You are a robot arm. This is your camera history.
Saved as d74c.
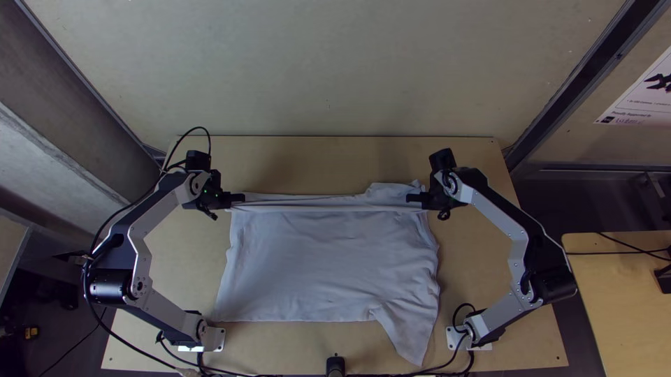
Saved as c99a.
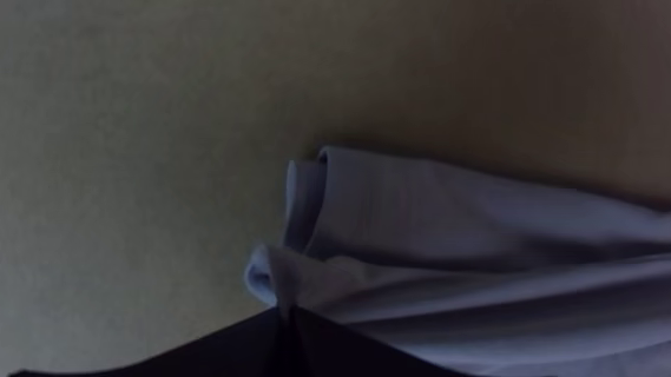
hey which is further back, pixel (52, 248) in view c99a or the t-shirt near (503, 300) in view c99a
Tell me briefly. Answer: The t-shirt near (503, 300) in view c99a, it's more distant.
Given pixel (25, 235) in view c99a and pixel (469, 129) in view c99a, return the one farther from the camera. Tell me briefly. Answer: Pixel (469, 129) in view c99a sits farther back.
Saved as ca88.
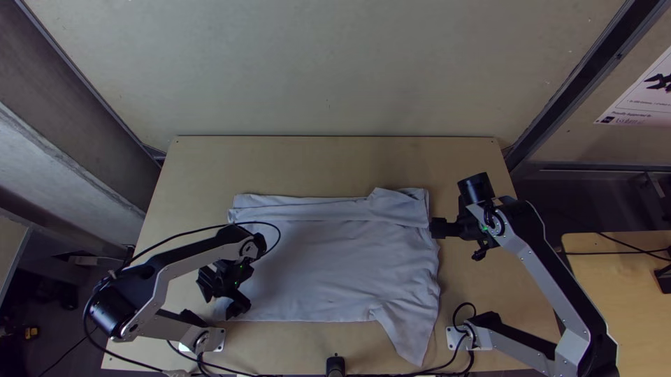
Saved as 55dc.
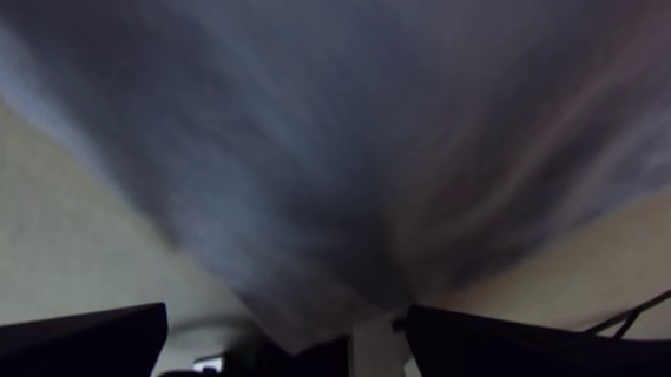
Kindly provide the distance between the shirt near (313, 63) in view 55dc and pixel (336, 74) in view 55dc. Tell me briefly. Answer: Estimated: 0.5 cm.
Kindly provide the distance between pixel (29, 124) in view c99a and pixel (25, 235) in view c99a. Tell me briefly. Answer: roughly 4.8 cm
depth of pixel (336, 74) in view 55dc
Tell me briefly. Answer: About 7.4 cm from the camera.
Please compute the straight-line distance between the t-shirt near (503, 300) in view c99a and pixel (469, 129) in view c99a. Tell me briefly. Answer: I'd say 7.4 cm.
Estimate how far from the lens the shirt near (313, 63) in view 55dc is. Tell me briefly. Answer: I'd say 7.2 cm.
